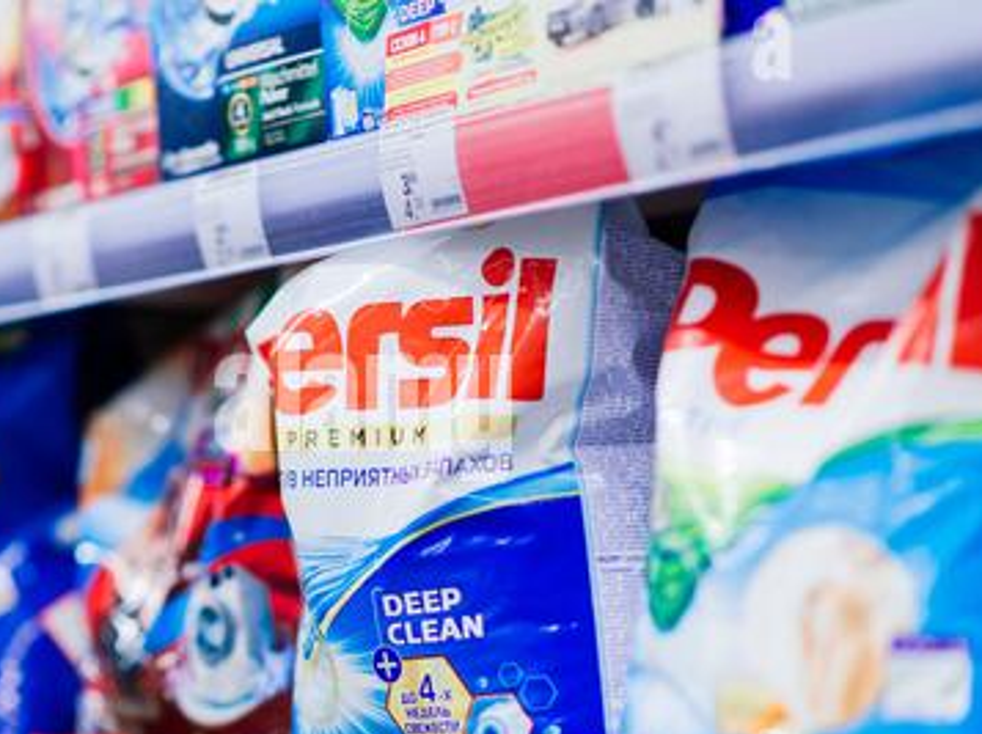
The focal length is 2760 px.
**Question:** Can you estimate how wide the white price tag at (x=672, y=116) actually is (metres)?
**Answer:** Around 0.061 metres across.

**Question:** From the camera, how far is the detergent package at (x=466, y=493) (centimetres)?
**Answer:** Somewhere near 143.1 centimetres.

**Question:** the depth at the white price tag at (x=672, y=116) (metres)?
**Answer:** Roughly 1.301 metres.

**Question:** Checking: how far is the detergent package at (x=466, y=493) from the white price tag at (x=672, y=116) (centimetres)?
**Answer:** Approximately 24.0 centimetres.

